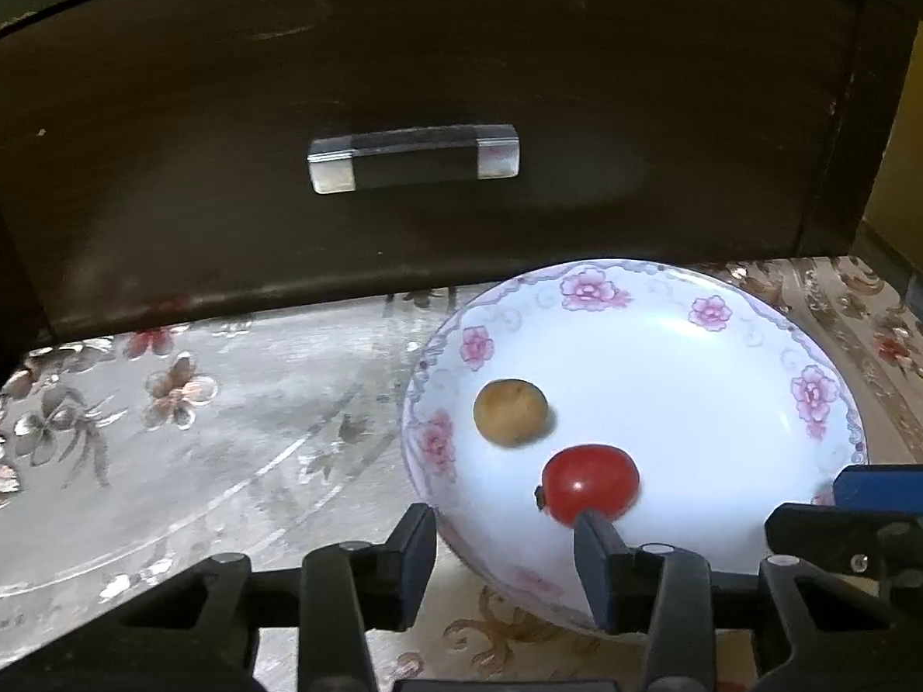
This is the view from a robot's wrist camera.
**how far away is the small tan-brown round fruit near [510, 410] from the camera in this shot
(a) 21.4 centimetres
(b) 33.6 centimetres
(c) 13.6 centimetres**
a

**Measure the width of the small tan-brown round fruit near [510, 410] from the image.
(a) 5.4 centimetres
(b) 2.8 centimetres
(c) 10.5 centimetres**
b

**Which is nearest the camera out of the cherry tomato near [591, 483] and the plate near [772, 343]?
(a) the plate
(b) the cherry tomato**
b

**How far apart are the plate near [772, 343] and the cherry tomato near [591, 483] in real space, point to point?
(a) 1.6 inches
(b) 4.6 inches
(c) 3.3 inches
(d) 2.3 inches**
b

